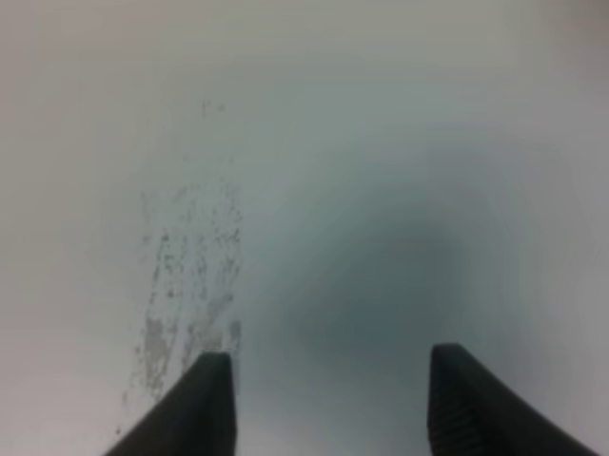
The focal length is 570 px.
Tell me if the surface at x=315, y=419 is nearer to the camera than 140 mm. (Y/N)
N
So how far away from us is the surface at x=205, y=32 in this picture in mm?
Looks like 314 mm.
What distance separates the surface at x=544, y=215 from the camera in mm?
I'd estimate 316 mm.
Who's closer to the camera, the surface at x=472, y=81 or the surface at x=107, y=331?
The nearer one is the surface at x=107, y=331.
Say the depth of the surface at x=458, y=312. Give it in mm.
I'd estimate 297 mm.
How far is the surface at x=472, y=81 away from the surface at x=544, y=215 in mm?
Estimated: 86 mm.
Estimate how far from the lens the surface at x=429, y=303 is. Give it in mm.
I'd estimate 296 mm.
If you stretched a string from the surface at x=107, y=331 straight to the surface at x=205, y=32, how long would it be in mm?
approx 166 mm
